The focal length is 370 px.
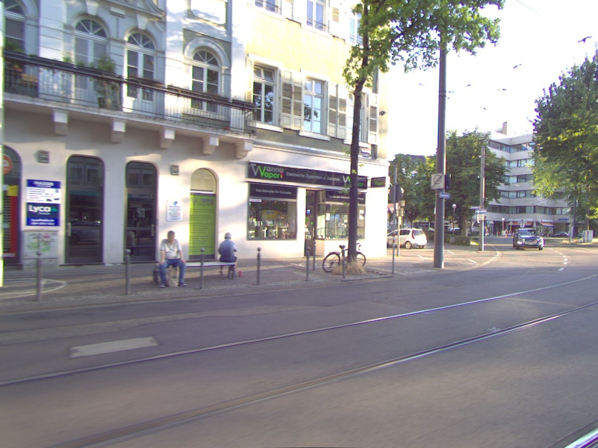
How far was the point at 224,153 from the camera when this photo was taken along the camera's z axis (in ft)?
45.8

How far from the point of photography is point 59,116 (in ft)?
34.7

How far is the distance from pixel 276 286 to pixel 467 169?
32522 millimetres

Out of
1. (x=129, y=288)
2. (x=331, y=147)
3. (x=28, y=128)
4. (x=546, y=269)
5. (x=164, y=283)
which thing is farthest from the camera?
(x=331, y=147)

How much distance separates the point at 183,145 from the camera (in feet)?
43.2

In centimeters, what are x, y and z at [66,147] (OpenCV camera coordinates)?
(-695, -222, 1143)

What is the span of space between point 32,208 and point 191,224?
4.62m

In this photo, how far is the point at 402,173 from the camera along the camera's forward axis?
104 ft

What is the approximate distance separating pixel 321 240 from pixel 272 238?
2.49 metres

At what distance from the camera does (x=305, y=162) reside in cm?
1574

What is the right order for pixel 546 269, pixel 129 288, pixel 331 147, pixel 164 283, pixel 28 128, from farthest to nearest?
1. pixel 331 147
2. pixel 546 269
3. pixel 28 128
4. pixel 164 283
5. pixel 129 288

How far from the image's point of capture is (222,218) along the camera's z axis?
14.0 meters

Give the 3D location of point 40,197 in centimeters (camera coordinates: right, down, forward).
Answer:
(-751, -75, 1113)

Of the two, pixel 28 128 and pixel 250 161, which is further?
pixel 250 161

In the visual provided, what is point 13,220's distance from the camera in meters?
11.1

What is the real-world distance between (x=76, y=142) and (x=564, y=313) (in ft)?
43.3

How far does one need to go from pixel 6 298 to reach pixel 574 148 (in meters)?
51.9

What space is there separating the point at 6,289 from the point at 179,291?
11.3ft

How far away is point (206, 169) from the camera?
46.8 ft

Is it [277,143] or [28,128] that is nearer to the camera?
[28,128]

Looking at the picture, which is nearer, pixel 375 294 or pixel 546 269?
pixel 375 294

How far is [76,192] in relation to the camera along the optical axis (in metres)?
11.9

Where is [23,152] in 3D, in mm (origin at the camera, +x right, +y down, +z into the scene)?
(-7821, -1962, 10928)
